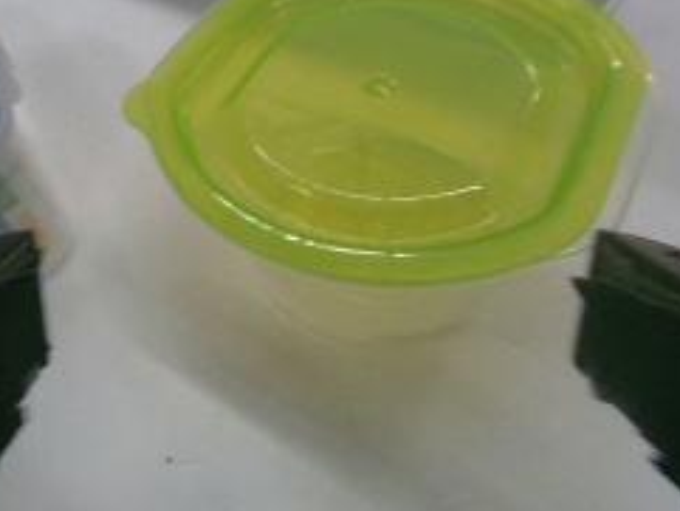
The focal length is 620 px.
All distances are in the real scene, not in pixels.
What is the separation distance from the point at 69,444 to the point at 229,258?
7.0 cm

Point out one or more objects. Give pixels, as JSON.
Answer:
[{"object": "green-lidded cup", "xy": [385, 139]}]

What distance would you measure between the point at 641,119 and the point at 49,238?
0.198m

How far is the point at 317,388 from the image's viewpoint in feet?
0.546

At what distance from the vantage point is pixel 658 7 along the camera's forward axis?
24.1 centimetres

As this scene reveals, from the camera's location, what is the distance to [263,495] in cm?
15.3

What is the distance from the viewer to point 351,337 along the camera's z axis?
17.4 cm

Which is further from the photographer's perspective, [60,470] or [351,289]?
[351,289]

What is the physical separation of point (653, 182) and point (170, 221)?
5.91 inches

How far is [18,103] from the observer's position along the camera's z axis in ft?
0.761

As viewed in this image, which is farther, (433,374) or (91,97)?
(91,97)

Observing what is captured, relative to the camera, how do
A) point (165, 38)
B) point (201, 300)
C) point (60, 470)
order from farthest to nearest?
point (165, 38) → point (201, 300) → point (60, 470)

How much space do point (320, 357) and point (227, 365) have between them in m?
0.026

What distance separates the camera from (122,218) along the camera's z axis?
0.199m

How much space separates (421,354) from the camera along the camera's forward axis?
0.171m

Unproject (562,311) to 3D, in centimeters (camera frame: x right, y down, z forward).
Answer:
(6.0, 1.5, 17.7)

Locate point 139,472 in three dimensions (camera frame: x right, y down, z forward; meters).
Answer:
(-0.052, 0.056, 0.156)

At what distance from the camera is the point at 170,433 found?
0.161 metres
